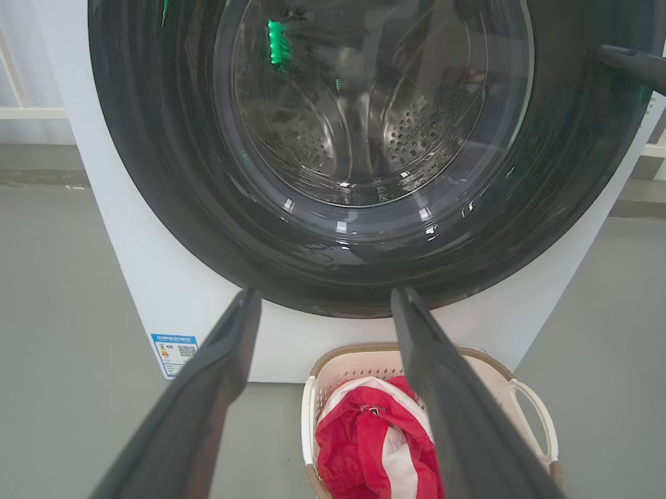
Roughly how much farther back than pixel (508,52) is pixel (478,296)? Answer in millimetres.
approximately 162 mm
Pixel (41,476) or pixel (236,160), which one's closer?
pixel (236,160)
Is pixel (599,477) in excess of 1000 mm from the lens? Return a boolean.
false
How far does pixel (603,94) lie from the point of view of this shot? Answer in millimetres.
approximately 297 mm
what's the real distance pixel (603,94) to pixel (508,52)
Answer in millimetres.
approximately 91 mm
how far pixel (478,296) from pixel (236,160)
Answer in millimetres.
approximately 366 mm
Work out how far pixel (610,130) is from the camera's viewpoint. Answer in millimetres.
approximately 310 mm
